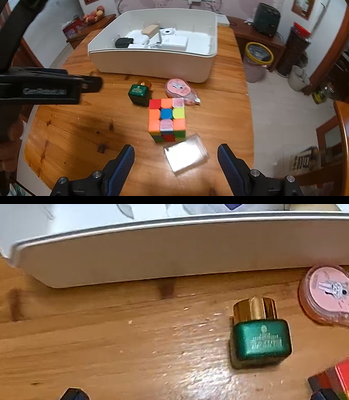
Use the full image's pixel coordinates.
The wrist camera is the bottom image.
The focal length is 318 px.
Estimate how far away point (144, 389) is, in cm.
22.0
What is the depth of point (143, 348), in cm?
23.0
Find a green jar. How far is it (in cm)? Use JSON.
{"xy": [259, 338], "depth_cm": 19.4}
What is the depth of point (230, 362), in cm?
22.6
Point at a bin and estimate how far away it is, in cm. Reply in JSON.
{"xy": [196, 251], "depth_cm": 20.3}
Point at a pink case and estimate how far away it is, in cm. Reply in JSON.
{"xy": [341, 296], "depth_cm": 22.4}
